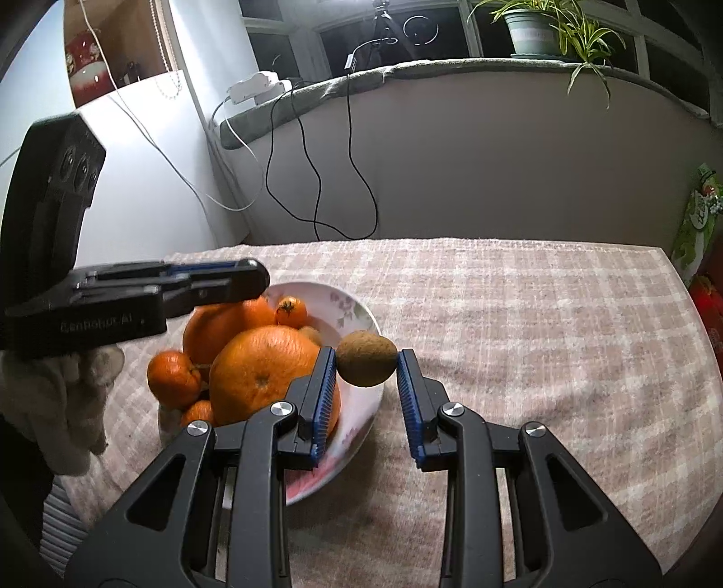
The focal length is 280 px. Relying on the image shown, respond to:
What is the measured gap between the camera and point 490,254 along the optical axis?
0.243 meters

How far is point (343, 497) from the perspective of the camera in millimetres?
120

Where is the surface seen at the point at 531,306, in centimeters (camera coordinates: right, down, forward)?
(13.0, 1.6, 18.7)

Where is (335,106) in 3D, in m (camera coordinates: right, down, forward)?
(-0.051, -0.331, 0.438)

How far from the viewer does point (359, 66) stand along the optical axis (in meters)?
0.423

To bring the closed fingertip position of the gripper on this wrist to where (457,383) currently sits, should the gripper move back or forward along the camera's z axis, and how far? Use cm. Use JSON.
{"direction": "forward", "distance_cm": 3.2}

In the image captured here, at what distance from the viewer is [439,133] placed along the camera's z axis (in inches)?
17.00

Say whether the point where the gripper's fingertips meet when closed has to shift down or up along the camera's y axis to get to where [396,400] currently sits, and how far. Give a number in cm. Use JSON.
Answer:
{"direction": "down", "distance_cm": 3.5}

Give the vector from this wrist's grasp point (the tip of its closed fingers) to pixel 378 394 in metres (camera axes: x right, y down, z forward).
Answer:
(0.007, 0.019, 0.005)

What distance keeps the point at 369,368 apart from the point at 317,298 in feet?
0.363

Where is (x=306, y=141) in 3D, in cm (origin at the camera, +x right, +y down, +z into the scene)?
(-11.4, -28.7, 49.4)

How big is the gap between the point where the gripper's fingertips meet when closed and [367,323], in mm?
48

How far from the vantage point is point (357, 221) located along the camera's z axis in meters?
0.612

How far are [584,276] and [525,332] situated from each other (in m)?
0.094

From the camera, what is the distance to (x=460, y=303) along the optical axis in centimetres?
21.0

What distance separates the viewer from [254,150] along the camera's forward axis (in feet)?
1.767

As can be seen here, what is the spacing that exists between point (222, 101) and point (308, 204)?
357mm

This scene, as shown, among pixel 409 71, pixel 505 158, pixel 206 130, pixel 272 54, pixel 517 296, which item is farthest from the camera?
pixel 272 54

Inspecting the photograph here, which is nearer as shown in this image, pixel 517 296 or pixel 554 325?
pixel 554 325

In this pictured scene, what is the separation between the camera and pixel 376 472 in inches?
5.10

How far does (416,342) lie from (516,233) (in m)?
0.456

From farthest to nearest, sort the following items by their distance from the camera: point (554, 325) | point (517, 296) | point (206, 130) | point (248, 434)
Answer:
point (206, 130), point (517, 296), point (554, 325), point (248, 434)

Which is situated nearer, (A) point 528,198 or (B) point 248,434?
(B) point 248,434

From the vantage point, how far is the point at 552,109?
326mm

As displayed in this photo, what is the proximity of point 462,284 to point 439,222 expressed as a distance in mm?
367

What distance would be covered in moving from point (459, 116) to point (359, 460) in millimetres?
502
